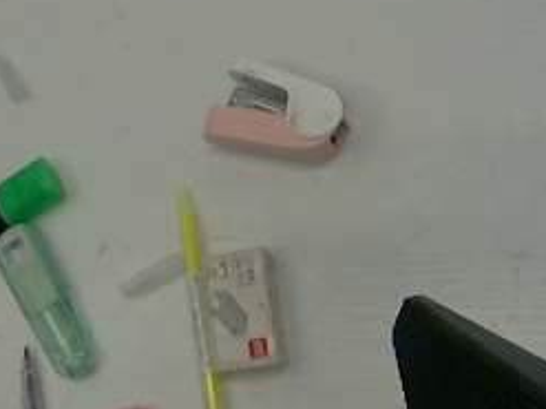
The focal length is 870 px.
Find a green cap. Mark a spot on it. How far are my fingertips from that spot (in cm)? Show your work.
Where the fingertips would meet: pixel (139, 297), depth ≈ 14.9 cm
Green cap: pixel (29, 191), depth ≈ 44.9 cm
Ahead = object depth - fingertip depth = 44.9 - 14.9 = 30.0 cm
Right of the fingertips ≈ -5.9 cm
Down from the fingertips ≈ -1.9 cm
Total distance = √(ahead² + right² + down²) = √(30.0² + (-5.9)² + (-1.9)²) = 30.6 cm
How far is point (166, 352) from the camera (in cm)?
41.3
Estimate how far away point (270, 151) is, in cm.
41.3
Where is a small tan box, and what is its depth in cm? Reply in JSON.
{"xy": [250, 306], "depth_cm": 38.7}
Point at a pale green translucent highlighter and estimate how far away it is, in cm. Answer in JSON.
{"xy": [45, 299], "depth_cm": 43.1}
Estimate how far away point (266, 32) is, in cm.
44.4
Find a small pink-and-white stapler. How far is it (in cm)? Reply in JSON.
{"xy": [279, 113], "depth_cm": 40.2}
